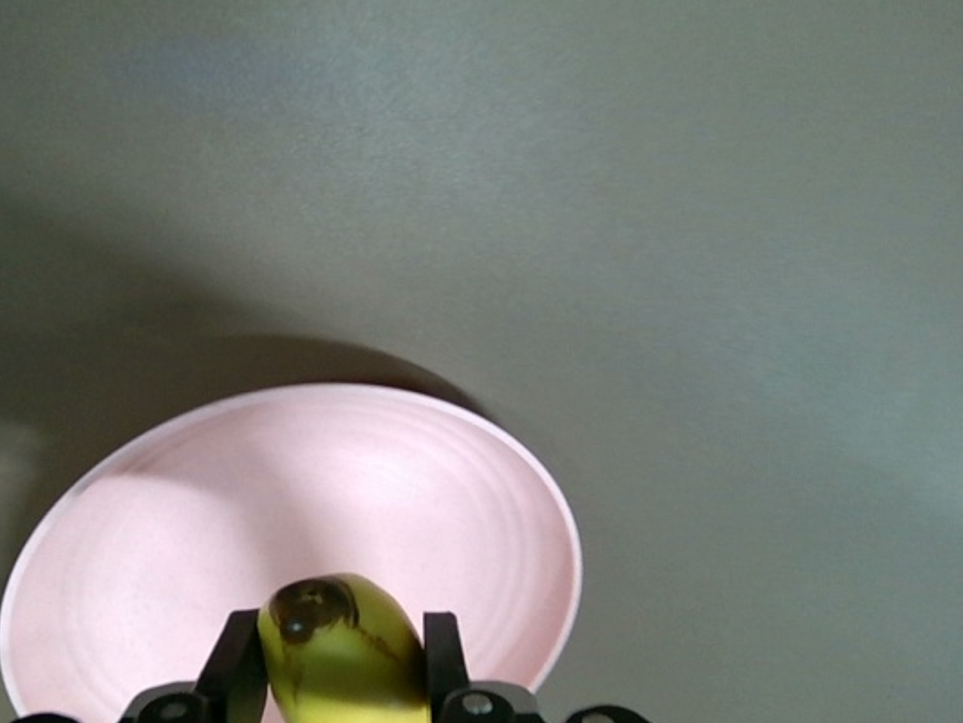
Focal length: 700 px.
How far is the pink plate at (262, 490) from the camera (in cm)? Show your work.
Actual size: about 17.8 cm
Edge pixels: (10, 579), (572, 520)
Size in pixels = sqrt((572 - 10)^2 + (579 - 520)^2) = 565 px
Depth = focal length * actual size / size in pixels = 700 * 17.8 / 565 = 22.1 cm
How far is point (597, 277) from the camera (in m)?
0.224
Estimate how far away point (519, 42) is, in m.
0.187
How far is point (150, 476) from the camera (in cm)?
21.0
